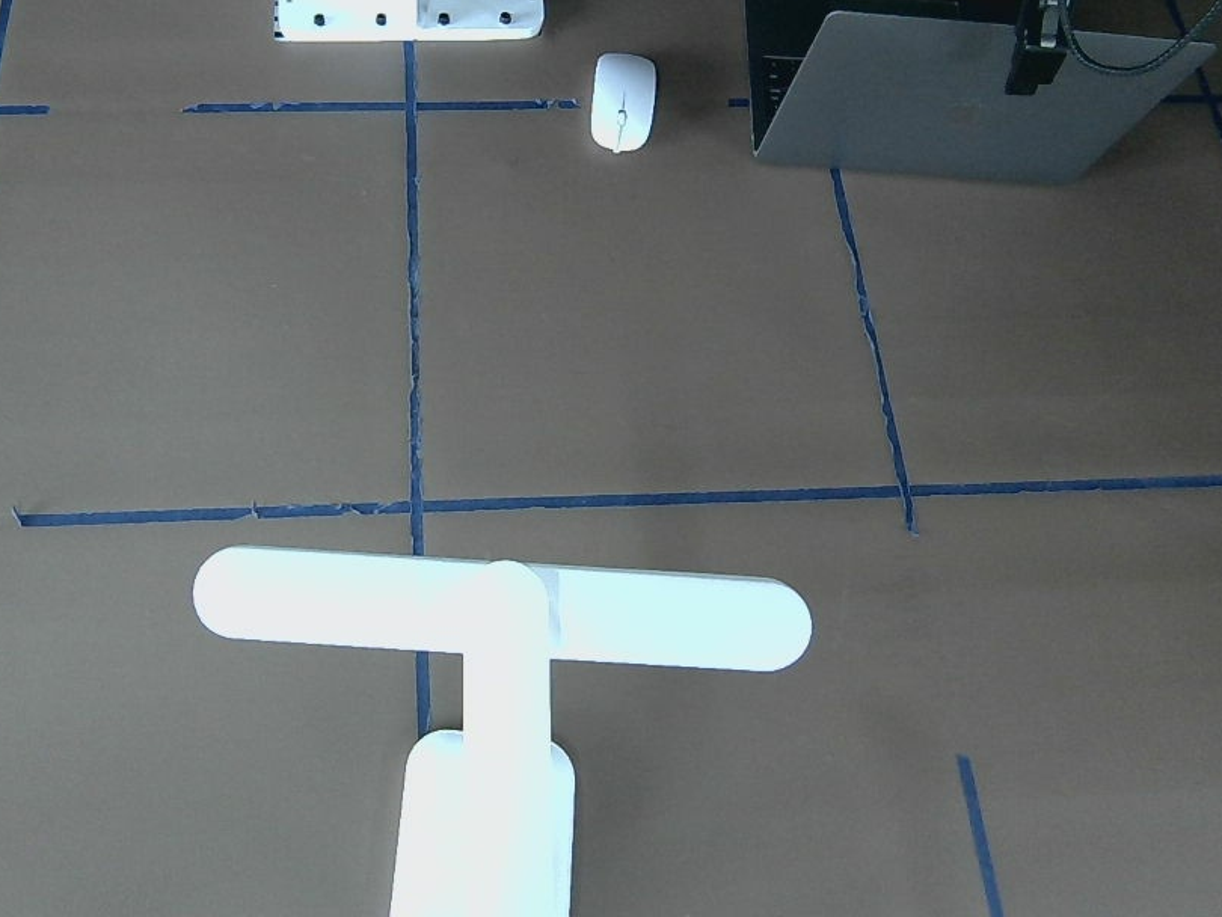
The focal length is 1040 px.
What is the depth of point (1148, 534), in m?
0.851
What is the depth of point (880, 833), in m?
0.749
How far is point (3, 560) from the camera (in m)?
0.809
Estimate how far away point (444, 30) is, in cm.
101.8
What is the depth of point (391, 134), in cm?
98.2
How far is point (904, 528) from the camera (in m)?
0.845
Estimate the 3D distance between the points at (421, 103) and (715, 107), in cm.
28.6
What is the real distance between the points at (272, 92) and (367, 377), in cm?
32.2
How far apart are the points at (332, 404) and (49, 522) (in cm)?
23.9
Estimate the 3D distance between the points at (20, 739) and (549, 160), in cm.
65.1
